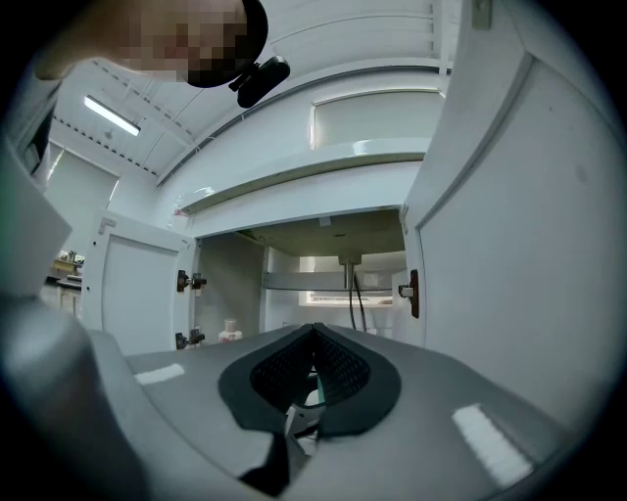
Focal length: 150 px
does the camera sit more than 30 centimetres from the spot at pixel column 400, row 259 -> Yes
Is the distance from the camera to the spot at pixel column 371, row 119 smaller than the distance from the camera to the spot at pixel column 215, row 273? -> No
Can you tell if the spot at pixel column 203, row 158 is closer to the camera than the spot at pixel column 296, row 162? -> No
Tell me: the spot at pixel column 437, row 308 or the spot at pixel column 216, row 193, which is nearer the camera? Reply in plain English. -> The nearer one is the spot at pixel column 437, row 308.
